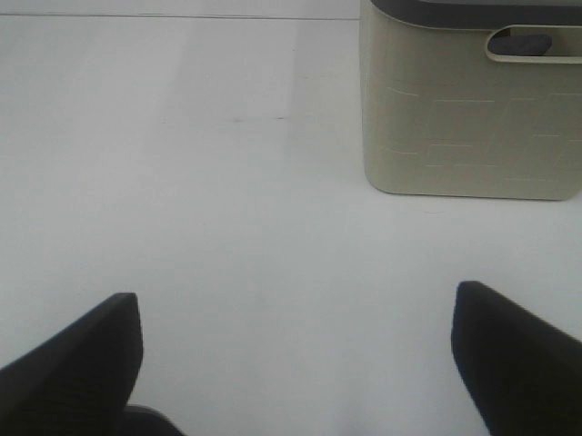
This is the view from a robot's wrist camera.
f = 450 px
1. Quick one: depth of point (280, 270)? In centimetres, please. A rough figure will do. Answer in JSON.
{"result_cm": 41}
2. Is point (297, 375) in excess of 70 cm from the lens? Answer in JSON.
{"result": false}
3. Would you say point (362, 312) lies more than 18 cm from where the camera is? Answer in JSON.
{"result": true}
